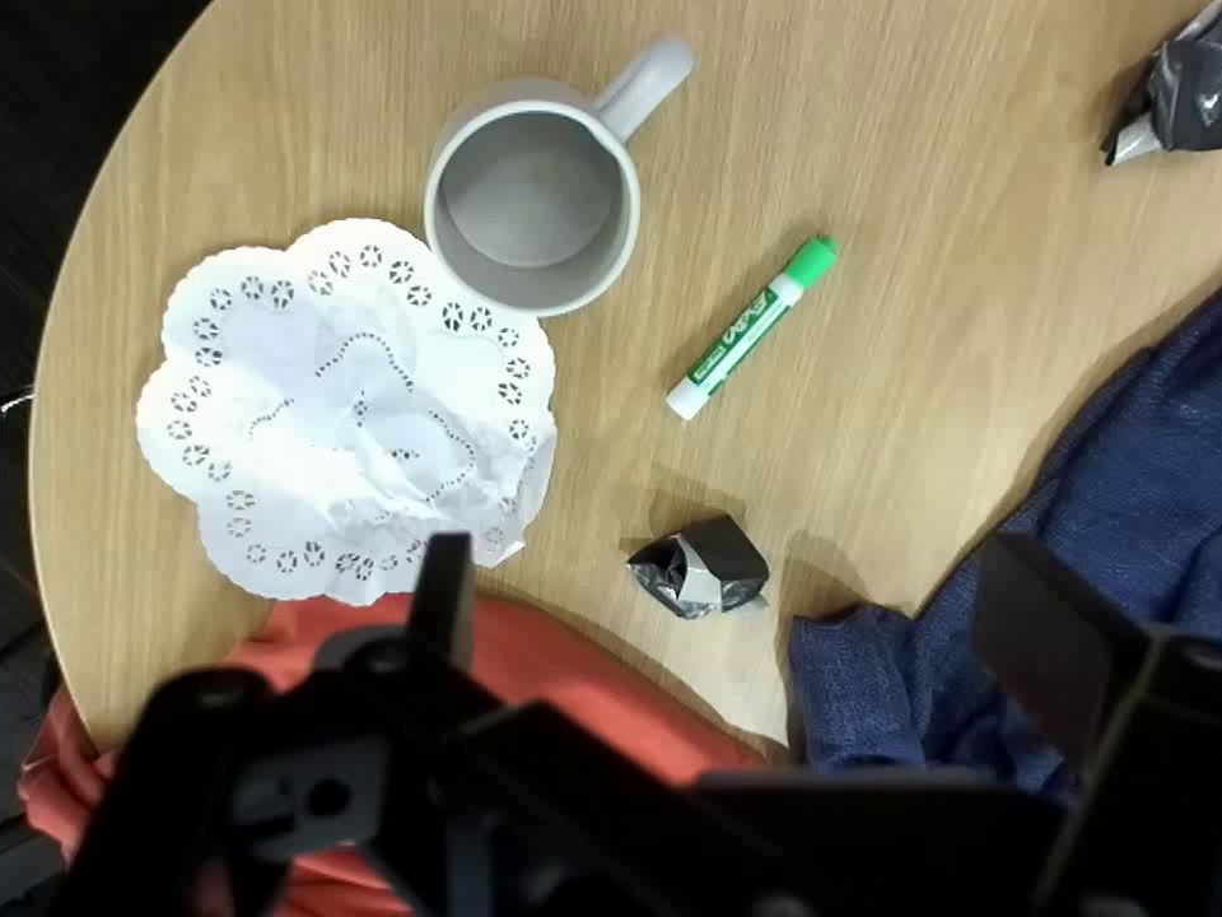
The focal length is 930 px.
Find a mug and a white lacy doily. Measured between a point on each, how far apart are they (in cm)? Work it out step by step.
Mug: pixel (527, 198), depth ≈ 46.5 cm
White lacy doily: pixel (346, 422), depth ≈ 50.7 cm
Gap in the image plane ≈ 14.8 cm
Depth gap = 50.7 - 46.5 = 4.2 cm
Straight-line distance = √(gap in the image plane² + depth gap²) = √(14.8² + 4.2²) = 15.4 cm
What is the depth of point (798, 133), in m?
0.462
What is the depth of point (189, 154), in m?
0.464
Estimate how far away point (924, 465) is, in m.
0.538
